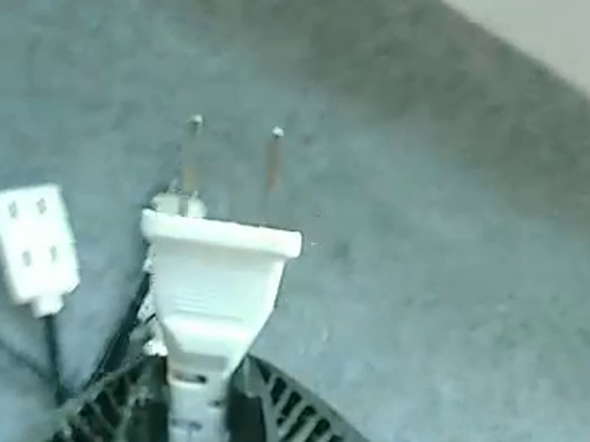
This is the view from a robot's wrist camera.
How far is the white outlet socket near column 33, row 243 from pixel column 444, row 99 in cm? -> ~27.5 cm
Can you tell me whether the white outlet socket near column 33, row 243 or the white two-prong plug near column 214, row 267 is closer to the camera? -> the white two-prong plug
Need depth of pixel column 57, row 355 from the camera. Answer in cm. -> ~32.3 cm
How far is the white two-prong plug near column 214, row 267 away from pixel column 516, row 91 in cm? -> ~42.9 cm
What is the distance between the camera and pixel column 444, row 99 in cm? -> ~46.9 cm
How far back from the lens is pixel column 571, row 148 in cm? -> ~51.2 cm
How far does the camera sit from pixel column 93, row 225 in cm? -> ~34.6 cm
